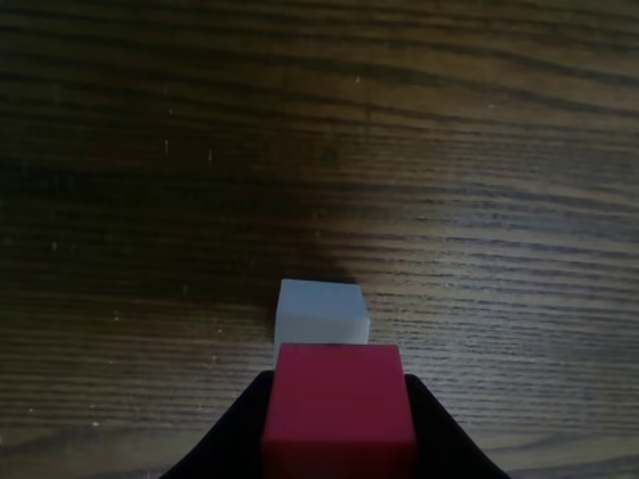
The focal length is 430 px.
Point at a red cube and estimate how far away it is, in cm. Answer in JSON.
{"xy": [337, 437], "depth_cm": 7.1}
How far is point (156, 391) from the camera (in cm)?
14.7
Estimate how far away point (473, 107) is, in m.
0.131
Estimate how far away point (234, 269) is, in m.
0.139
